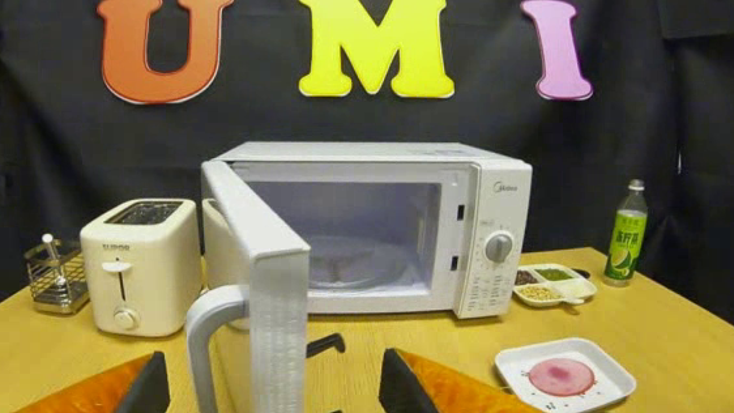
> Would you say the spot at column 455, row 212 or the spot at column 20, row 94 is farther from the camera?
the spot at column 20, row 94
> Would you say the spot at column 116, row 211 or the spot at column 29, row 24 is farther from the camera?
the spot at column 29, row 24
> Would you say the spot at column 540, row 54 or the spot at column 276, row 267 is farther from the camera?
the spot at column 540, row 54
